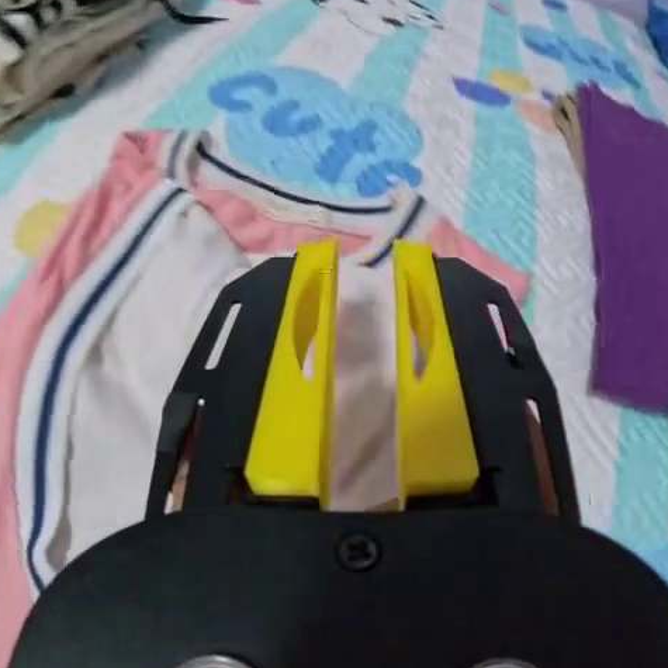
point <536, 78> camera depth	35.4 centimetres
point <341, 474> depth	17.5 centimetres
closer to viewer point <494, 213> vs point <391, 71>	point <494, 213>
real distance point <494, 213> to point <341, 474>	19.6 centimetres
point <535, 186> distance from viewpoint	26.6 centimetres
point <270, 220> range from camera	22.9 centimetres
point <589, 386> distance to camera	20.4 centimetres
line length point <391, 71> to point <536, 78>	18.9 centimetres
